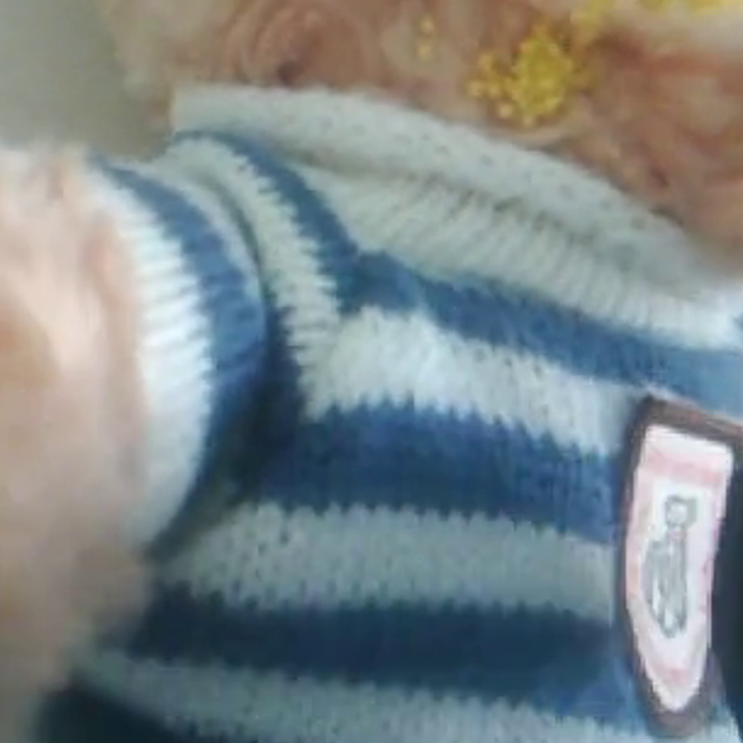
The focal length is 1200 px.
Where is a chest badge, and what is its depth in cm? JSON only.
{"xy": [678, 551], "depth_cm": 13.3}
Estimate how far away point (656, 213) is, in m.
0.13
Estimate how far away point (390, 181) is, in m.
0.13
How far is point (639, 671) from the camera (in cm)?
12.6
